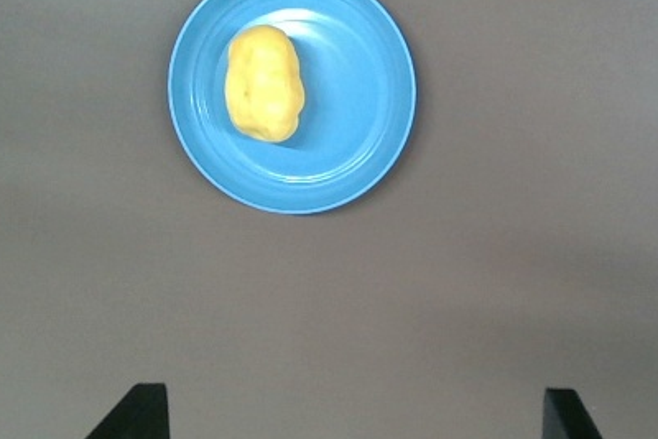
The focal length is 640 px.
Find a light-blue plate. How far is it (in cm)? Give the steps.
Pixel: (357, 68)
Endpoints: (168, 89), (415, 89)
Span in the image = 415 - 168 = 247 px
Real span: about 20.0 cm
Depth = focal length * real span / span in the image = 640 * 20.0 / 247 = 51.8 cm
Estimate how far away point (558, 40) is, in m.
0.526
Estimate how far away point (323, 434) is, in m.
0.580
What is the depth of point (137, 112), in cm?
53.5
